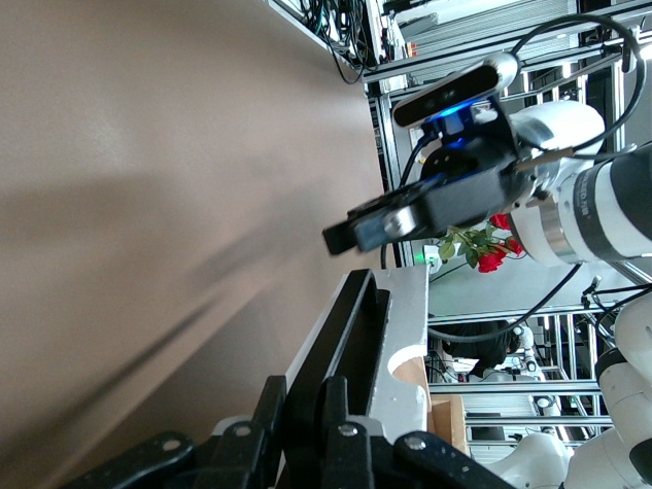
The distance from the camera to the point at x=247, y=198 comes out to 18.2 in.
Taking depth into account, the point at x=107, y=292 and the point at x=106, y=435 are 3.5 in apart.
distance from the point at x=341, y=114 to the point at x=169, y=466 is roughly 36.8 in
